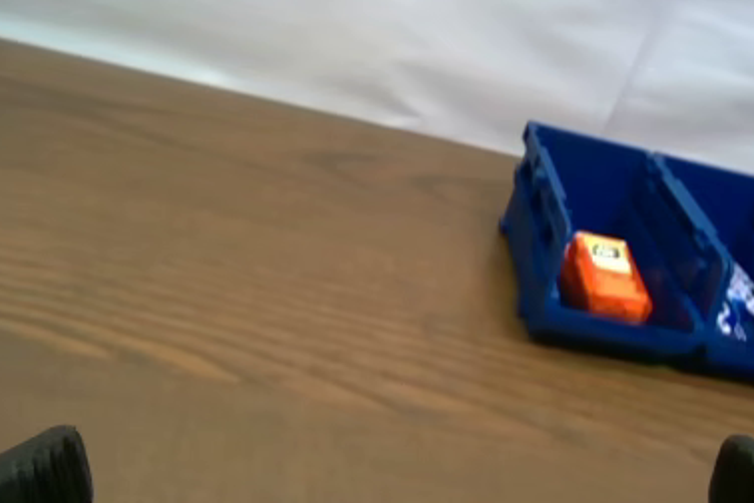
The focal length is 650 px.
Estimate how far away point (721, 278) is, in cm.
36.7
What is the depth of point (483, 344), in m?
0.386
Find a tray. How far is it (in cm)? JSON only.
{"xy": [531, 218], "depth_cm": 42.5}
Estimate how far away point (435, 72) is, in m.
0.576
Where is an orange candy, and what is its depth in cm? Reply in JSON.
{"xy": [607, 274], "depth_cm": 39.1}
